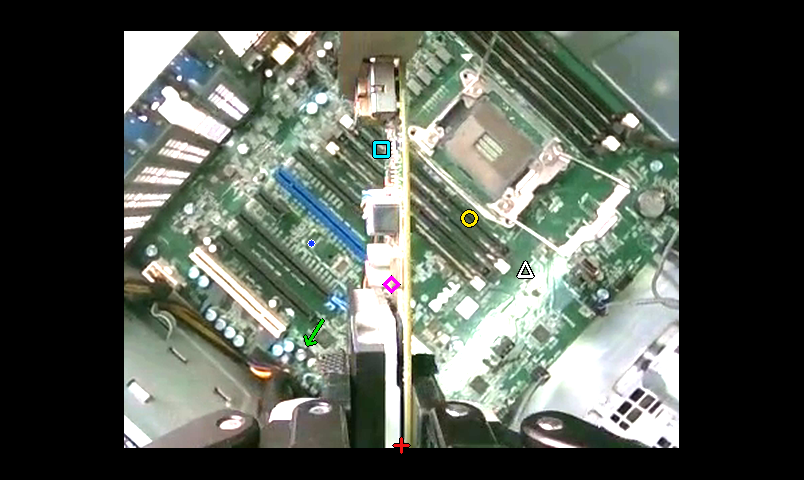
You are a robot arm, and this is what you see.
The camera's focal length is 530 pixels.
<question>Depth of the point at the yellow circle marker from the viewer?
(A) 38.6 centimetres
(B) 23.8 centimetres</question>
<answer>A</answer>
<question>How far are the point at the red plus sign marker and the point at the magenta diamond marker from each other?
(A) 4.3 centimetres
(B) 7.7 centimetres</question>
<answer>A</answer>
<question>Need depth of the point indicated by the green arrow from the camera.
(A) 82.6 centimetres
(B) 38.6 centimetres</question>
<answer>B</answer>
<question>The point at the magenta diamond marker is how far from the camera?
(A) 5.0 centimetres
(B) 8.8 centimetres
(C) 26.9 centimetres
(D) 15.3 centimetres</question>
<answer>D</answer>
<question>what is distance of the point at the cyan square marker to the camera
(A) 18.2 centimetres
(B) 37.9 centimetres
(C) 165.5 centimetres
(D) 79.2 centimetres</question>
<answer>B</answer>
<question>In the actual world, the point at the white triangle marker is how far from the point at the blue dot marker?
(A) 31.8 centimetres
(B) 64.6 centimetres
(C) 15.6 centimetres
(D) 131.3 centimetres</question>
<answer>C</answer>
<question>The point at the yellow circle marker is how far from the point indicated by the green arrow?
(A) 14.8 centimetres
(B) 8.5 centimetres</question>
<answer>A</answer>
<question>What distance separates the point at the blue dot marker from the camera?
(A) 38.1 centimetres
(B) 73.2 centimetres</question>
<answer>A</answer>
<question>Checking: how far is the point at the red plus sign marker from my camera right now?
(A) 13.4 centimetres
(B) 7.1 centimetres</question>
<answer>A</answer>
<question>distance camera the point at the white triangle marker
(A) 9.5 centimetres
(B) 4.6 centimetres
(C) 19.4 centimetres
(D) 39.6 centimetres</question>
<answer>D</answer>
